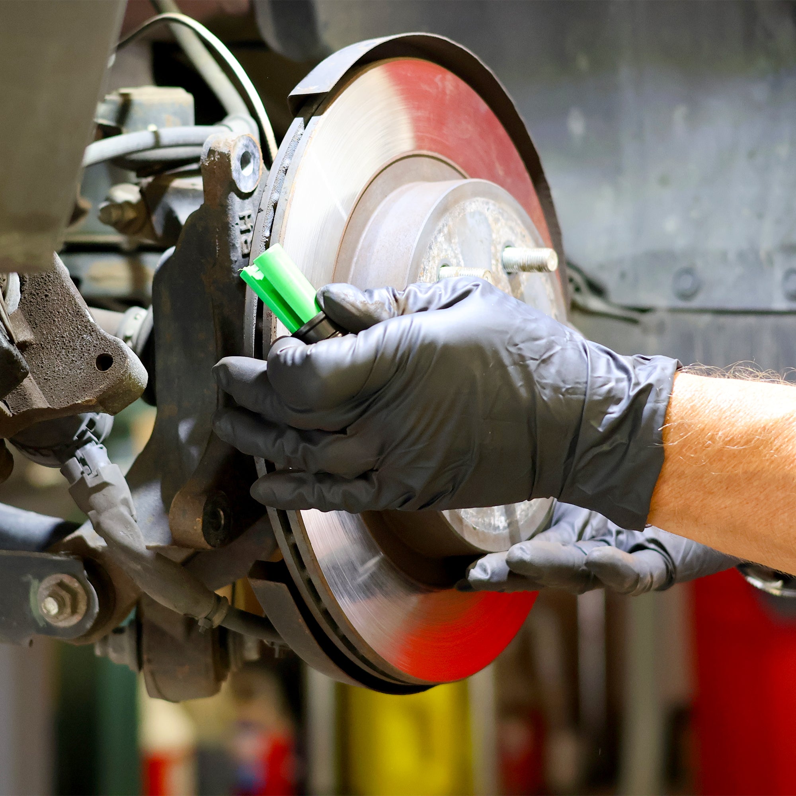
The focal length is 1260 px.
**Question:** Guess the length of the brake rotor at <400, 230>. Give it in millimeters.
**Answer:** 336 mm

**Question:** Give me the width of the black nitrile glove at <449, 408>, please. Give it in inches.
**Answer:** 4 in

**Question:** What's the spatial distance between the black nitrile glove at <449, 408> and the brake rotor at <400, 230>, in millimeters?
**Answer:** 123 mm

